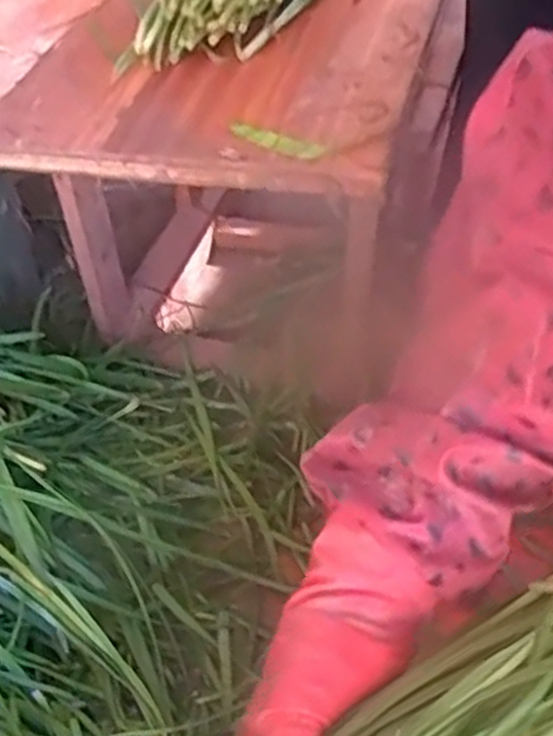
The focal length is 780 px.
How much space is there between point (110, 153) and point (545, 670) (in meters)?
0.364

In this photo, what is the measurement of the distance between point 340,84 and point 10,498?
33.0cm

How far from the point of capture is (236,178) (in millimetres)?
475

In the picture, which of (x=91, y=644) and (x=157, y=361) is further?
(x=157, y=361)

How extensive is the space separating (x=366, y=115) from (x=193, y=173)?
10.5cm

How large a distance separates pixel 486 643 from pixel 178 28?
16.63 inches

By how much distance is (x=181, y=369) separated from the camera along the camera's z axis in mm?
753

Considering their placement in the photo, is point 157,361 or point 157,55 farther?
point 157,361

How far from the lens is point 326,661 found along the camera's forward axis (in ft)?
1.049

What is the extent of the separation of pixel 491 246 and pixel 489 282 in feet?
0.050

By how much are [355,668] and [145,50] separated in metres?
0.413

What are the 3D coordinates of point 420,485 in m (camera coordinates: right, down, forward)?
(0.062, 0.052, 0.340)

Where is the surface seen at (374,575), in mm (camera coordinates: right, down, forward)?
(44, 93, 344)

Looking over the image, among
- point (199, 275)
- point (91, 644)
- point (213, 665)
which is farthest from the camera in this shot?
point (199, 275)

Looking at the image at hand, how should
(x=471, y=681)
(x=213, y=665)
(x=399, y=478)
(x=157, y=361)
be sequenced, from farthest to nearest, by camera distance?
1. (x=157, y=361)
2. (x=213, y=665)
3. (x=399, y=478)
4. (x=471, y=681)

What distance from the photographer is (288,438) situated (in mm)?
721

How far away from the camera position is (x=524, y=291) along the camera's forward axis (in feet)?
1.067

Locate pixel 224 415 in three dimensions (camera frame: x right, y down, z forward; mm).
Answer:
(-48, 45, 719)

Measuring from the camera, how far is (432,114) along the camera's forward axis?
538mm

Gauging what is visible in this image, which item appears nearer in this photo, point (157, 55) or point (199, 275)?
point (157, 55)

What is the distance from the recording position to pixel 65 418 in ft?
2.023

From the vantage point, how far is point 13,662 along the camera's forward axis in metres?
0.445

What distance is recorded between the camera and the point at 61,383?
62.3cm
